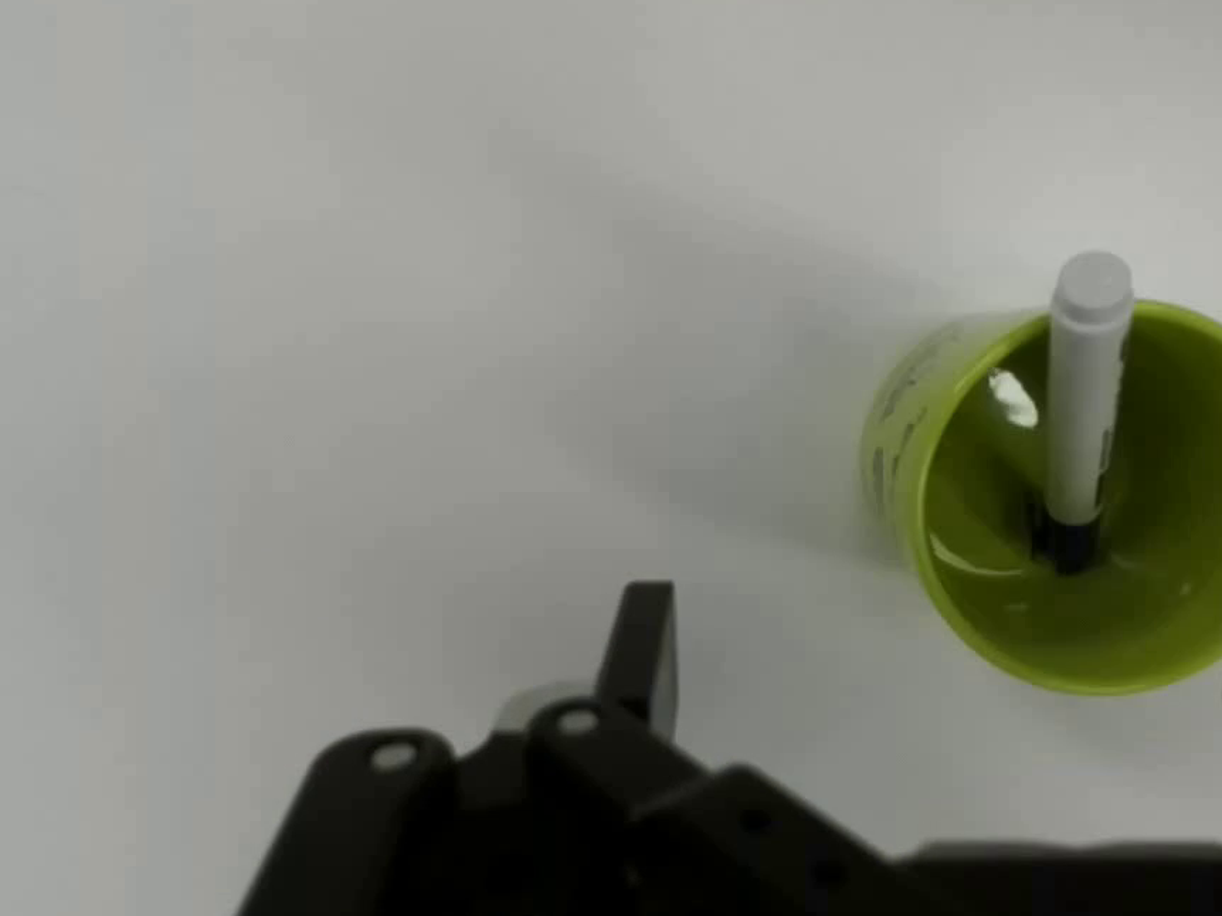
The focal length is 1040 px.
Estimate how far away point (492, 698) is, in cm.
31.8
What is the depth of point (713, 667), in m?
0.319
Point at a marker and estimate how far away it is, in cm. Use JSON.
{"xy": [1090, 305], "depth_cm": 18.6}
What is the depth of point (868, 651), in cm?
32.0
